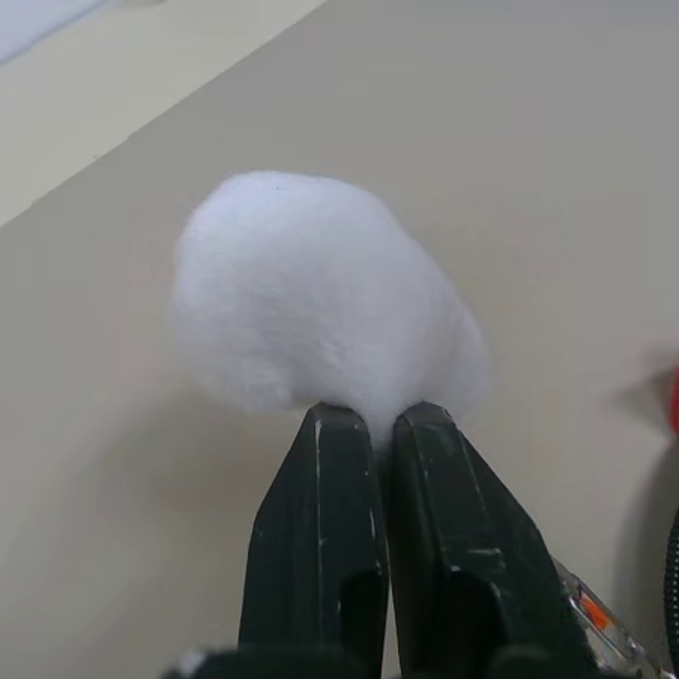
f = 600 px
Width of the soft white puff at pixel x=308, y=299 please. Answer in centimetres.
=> Around 3.7 centimetres.
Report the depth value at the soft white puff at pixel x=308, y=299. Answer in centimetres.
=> Around 8.9 centimetres.
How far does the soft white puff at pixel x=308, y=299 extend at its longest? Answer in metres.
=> Around 0.060 metres.
